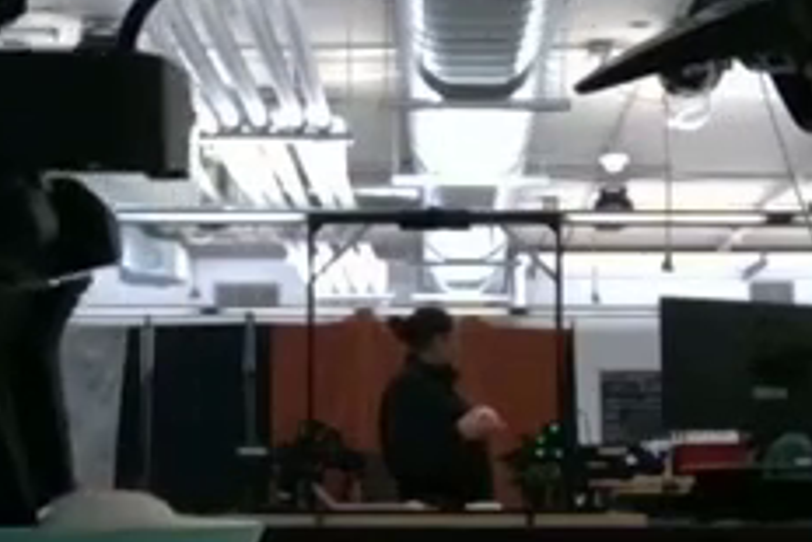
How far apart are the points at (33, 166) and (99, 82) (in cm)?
4.9
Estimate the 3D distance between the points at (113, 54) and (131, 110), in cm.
1.4
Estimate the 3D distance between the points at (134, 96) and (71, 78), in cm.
1.6
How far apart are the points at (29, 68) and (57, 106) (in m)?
0.012
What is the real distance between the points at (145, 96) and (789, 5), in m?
0.242
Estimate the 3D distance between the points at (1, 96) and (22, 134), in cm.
1.0
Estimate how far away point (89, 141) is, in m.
0.292
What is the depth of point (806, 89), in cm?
45.6
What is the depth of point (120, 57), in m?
0.290
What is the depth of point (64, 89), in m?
0.290
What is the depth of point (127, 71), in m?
0.290
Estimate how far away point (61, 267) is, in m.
0.403
